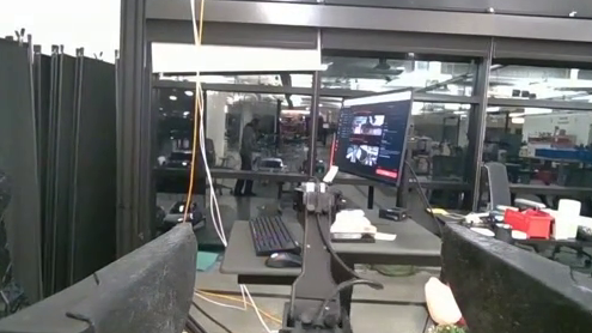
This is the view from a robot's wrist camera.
Does the spot at pixel (307, 59) lie farther from the camera than the spot at pixel (58, 6)?
A) No
B) Yes
B
depth of the spot at pixel (286, 91)
A) 47.5 feet
B) 23.4 feet
C) 11.6 feet
C
Which is nearer to us in this shot, the spot at pixel (37, 240) or the spot at pixel (425, 43)?
A) the spot at pixel (37, 240)
B) the spot at pixel (425, 43)
A
